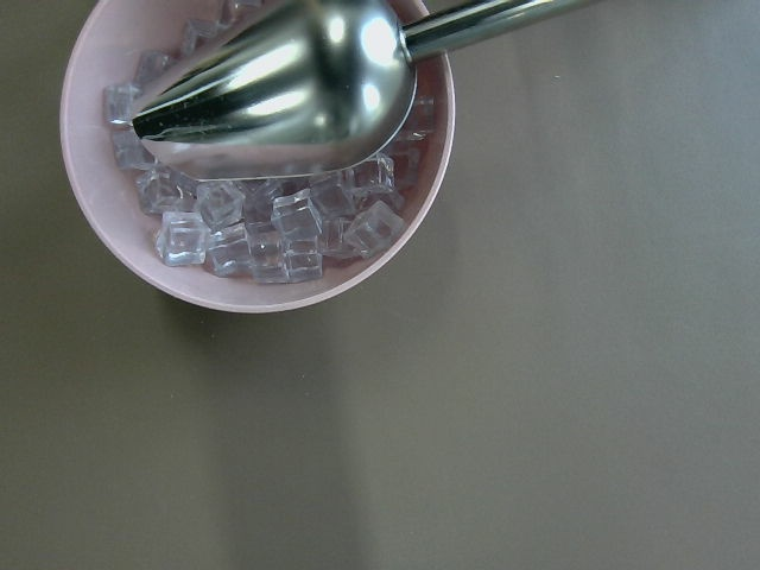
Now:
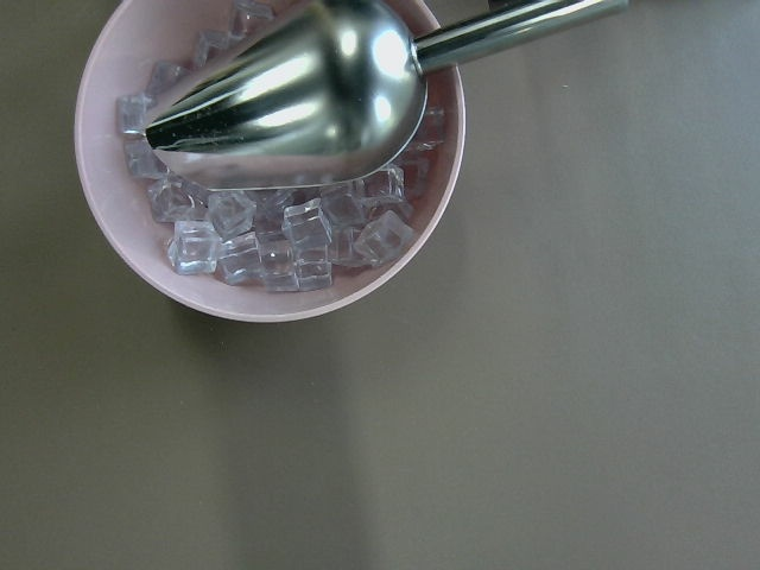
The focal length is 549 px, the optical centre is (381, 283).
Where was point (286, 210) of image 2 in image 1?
[276, 201]
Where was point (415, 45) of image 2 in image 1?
[403, 33]
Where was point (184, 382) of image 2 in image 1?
[175, 375]
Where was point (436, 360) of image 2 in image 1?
[428, 352]
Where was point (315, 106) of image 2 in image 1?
[303, 94]
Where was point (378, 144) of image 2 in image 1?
[367, 133]
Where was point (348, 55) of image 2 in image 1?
[336, 42]
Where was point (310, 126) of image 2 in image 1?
[298, 115]
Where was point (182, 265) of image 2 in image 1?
[170, 256]
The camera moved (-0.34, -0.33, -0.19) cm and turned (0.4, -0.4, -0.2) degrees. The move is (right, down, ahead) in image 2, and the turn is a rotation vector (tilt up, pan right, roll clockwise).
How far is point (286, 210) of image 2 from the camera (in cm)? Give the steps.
In image 1: (276, 201)
Lens distortion: small
Corrected for the turn = (276, 201) rotated by (-0.4, 0.4, 0.2) degrees = (280, 205)
Shift in x = 280 - 286 = -6 px, too small to triangulate
Depth by eye ~ 32.3 cm
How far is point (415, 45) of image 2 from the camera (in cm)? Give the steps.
In image 1: (403, 33)
Lens distortion: small
Corrected for the turn = (403, 33) rotated by (-0.4, 0.4, 0.2) degrees = (408, 38)
Shift in x = 408 - 415 = -7 px, too small to triangulate
Depth by eye ~ 27.2 cm
